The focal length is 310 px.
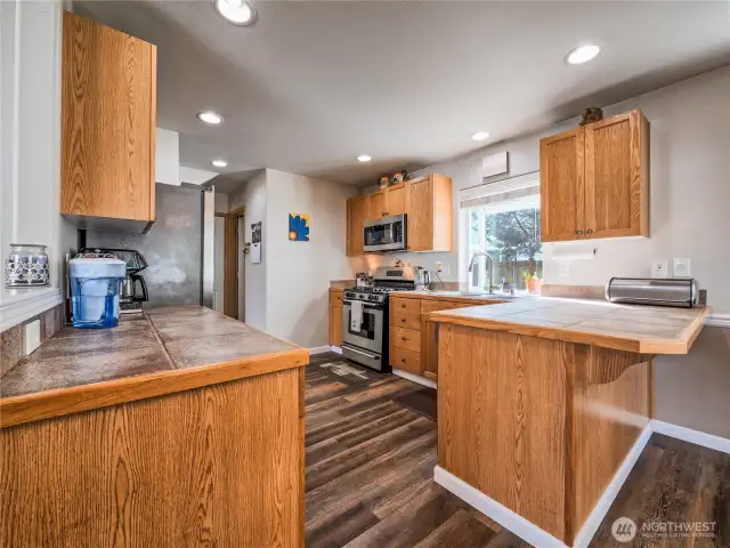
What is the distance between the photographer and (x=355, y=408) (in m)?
2.58

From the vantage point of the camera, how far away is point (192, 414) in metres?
0.74

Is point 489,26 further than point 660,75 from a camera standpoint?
No

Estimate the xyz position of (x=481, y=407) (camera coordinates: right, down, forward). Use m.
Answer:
(0.56, 0.64, 1.50)

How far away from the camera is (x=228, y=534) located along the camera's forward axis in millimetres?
789

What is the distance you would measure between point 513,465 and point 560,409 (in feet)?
1.19

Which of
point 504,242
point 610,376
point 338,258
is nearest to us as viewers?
point 610,376

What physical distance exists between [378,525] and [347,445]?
65 centimetres

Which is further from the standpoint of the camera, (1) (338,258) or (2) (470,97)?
(1) (338,258)

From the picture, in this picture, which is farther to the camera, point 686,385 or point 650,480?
point 686,385

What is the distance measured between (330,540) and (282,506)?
26.3 inches

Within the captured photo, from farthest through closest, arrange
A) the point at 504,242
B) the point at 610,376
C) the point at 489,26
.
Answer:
the point at 504,242
the point at 489,26
the point at 610,376

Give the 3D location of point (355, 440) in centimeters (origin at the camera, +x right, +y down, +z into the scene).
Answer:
(-7, 111, 209)

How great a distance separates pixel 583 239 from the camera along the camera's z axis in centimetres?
231

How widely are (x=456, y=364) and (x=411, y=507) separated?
71 centimetres

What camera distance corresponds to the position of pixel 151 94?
4.38 feet

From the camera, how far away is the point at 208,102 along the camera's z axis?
2.36m

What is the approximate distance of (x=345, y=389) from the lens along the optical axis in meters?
2.97

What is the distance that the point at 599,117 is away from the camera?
7.51ft

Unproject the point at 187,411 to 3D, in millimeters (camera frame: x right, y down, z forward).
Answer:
(-418, 324, 735)

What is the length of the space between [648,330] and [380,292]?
2.63m

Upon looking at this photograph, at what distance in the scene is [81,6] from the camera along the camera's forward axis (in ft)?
5.01

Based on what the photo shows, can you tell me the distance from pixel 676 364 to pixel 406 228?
260 cm
